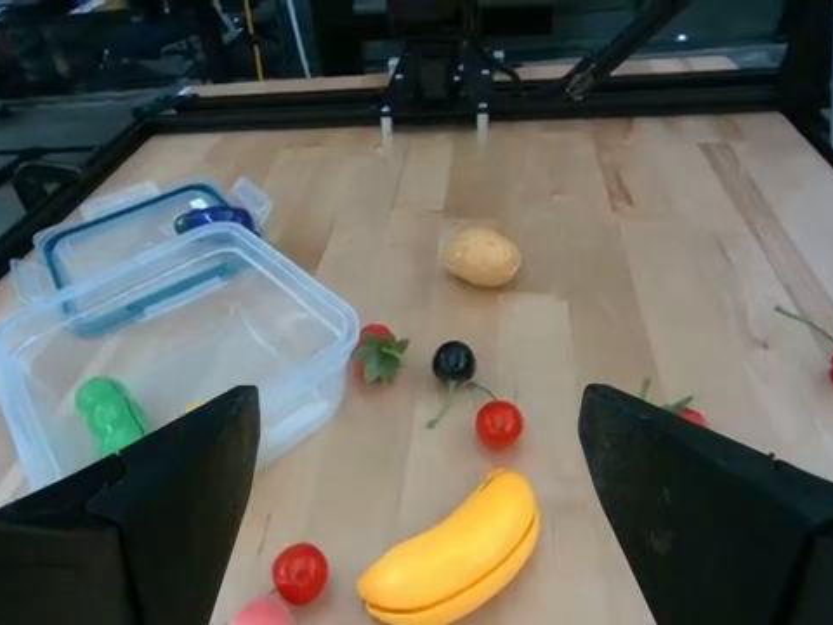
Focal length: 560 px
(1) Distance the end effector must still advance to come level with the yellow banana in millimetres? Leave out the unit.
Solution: 82
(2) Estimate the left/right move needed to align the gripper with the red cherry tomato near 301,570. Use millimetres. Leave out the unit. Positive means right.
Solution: -35
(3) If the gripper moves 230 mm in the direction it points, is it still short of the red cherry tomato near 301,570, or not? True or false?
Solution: false
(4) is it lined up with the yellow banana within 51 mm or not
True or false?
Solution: false
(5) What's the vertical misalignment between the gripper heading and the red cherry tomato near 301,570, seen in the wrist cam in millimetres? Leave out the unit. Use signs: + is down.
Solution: 131
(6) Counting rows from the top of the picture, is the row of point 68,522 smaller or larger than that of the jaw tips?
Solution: larger
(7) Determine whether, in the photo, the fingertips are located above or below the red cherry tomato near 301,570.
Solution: above
